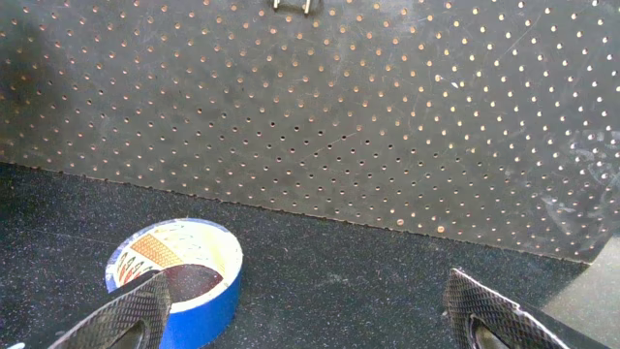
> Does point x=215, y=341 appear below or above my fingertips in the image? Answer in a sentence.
Point x=215, y=341 appears below the fingertips in the image.
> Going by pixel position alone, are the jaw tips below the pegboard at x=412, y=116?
Yes.
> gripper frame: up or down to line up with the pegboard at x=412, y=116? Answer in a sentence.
For pointing at the pegboard at x=412, y=116, the required vertical shift in the gripper's frame is down.
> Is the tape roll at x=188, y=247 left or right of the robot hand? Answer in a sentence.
To line up with the tape roll at x=188, y=247, the gripper must shift left.
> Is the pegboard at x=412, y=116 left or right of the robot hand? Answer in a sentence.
To line up with the pegboard at x=412, y=116, the gripper must shift right.
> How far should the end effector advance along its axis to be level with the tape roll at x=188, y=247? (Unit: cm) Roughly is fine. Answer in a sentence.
The forward distance from the fingertips along the gripper's axis to the tape roll at x=188, y=247 is 13 cm.
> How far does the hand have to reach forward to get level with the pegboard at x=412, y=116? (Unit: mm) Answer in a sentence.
The forward distance from the fingertips along the gripper's axis to the pegboard at x=412, y=116 is 248 mm.
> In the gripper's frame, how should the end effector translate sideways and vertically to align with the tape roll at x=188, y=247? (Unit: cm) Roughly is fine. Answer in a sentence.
The in-plane displacement from the gripper axis to the tape roll at x=188, y=247 amounts to 10 cm to the left and 10 cm down.
